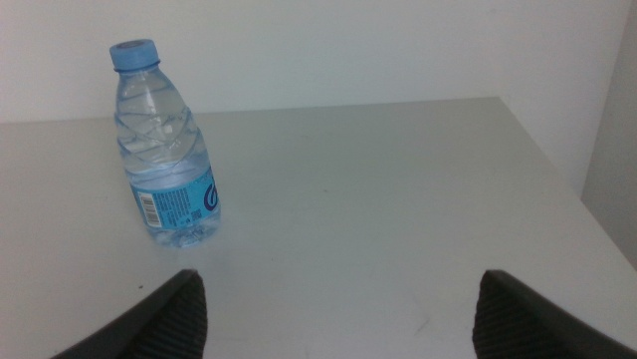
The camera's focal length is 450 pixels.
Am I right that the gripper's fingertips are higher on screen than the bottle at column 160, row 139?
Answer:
no
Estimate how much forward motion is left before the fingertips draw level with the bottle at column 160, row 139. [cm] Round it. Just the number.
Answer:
23
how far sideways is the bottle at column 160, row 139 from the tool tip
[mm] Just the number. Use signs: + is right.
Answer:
-124
